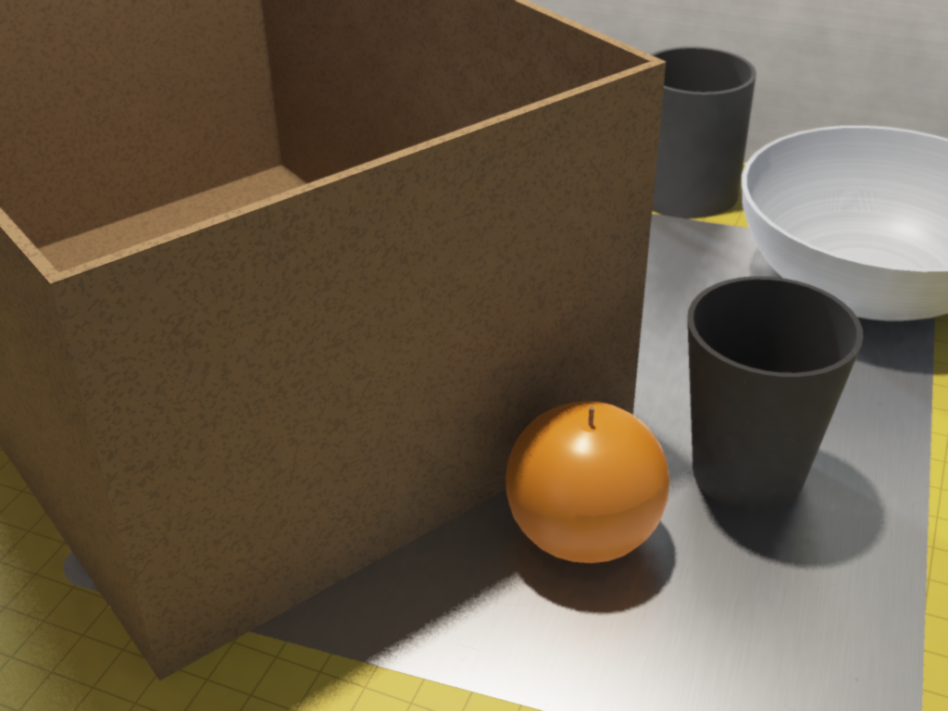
Measure the mug near x=702, y=130 to the bowl near x=855, y=216, straight line. In centimeters, please.
=> about 12.7 centimeters
So which is further, the spot at x=480, y=72 or the mug near x=702, y=130?
=> the mug near x=702, y=130
Please tell me whether the bowl near x=855, y=216 or the cup near x=758, y=409 is farther from the camera.
=> the bowl
For the spot at x=515, y=268 and the spot at x=15, y=214, whose distance to the camera is larger?
=> the spot at x=15, y=214
